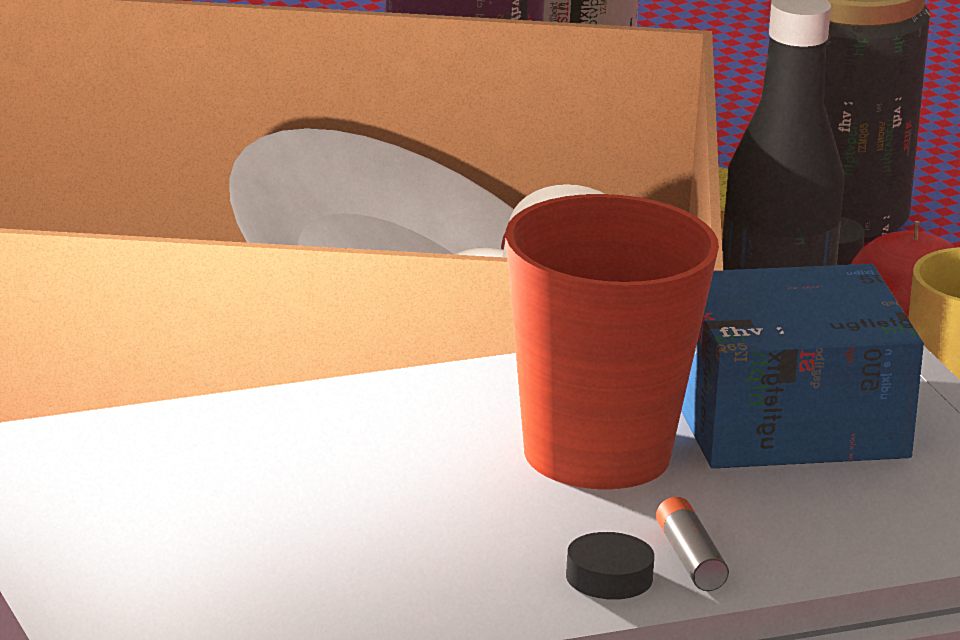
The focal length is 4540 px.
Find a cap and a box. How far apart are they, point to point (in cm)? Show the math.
Cap: at (610, 565), depth ≈ 171.1 cm
Box: at (803, 368), depth ≈ 179.5 cm
Offset across the image ≈ 10.8 cm
Depth offset = 179.5 - 171.1 = 8.4 cm
Distance = √(offset across the image² + depth offset²) = √(10.8² + 8.4²) = 13.7 cm
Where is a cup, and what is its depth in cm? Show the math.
Pixel: (605, 332)
Opposite edges: (608, 194), (632, 486)
Span in pixels = √((632 - 608)² + (486 - 194)²) = 293 px
Real span ≈ 11.7 cm
Distance = focal length · real span / span in pixels = 4540 · 11.7 / 293 = 181.3 cm
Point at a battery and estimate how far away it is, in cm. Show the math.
Pixel: (692, 544)
Opposite edges: (676, 553), (708, 534)
Span in pixels = √((708 - 676)² + (553 - 534)²) = 37 px
Real span ≈ 1.4 cm
Distance = focal length · real span / span in pixels = 4540 · 1.4 / 37 = 171.8 cm
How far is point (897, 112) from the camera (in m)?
2.549
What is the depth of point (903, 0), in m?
2.523
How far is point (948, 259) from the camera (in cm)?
232.1
